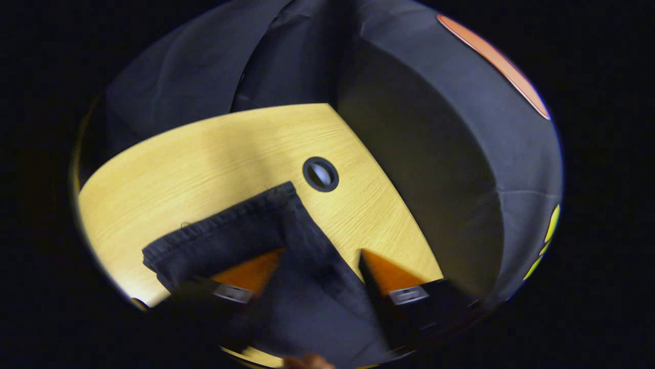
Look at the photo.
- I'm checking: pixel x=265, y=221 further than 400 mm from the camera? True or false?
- False.
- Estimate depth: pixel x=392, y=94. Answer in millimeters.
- Approximately 215 mm.
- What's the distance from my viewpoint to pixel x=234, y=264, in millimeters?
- Approximately 132 mm.
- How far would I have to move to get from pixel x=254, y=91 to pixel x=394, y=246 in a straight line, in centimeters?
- Approximately 54.8 cm.
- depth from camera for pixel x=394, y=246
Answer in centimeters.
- Approximately 28.0 cm.
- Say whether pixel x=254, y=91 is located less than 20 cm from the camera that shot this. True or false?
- False.
